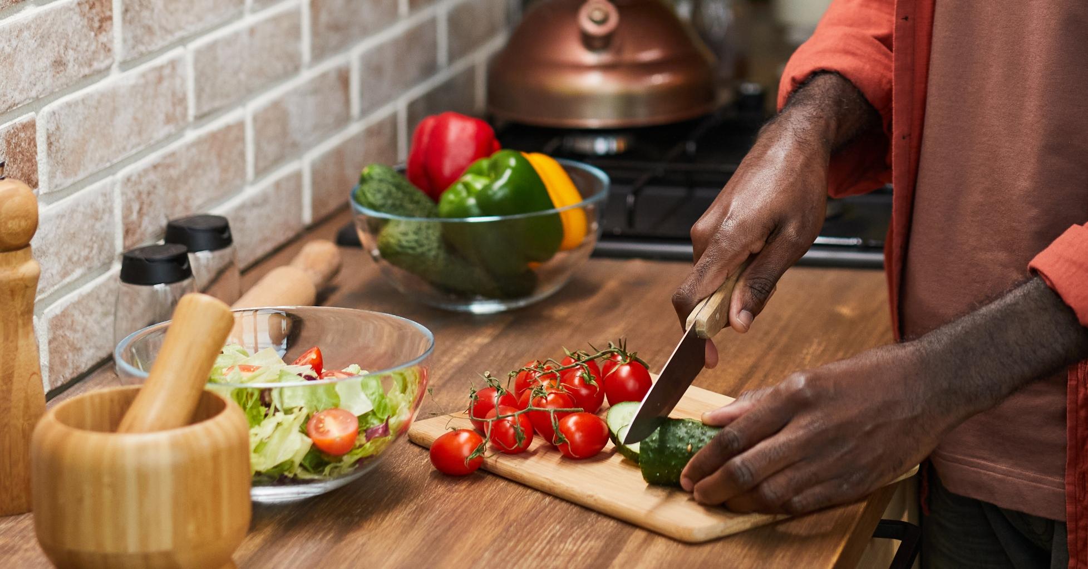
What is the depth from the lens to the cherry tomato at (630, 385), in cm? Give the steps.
Opposite edges: (603, 383), (652, 383)
Real size parallel to the image plane ≈ 2.9 cm
Size in the image = 652 − 603 = 49 px
Focal length ≈ 2070 px
Distance = focal length × real size ÷ size in the image = 2070 × 2.9 ÷ 49 = 122.5 cm
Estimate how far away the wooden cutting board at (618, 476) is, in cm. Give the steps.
Opposite edges: (407, 435), (731, 399)
Real size parallel to the image plane ≈ 17.5 cm
Size in the image = √((731 − 407)² + (435 − 399)²) = 326 px
Distance = focal length × real size ÷ size in the image = 2070 × 17.5 ÷ 326 = 111.1 cm
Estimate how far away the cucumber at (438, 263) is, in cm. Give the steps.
Opposite edges: (377, 234), (500, 294)
Real size parallel to the image plane ≈ 8.9 cm
Size in the image = √((500 − 377)² + (294 − 234)²) = 137 px
Distance = focal length × real size ÷ size in the image = 2070 × 8.9 ÷ 137 = 134.5 cm
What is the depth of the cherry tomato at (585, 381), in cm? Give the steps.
Opposite edges: (576, 359), (587, 412)
Real size parallel to the image plane ≈ 3.1 cm
Size in the image = √((587 − 576)² + (412 − 359)²) = 54 px
Distance = focal length × real size ÷ size in the image = 2070 × 3.1 ÷ 54 = 118.8 cm
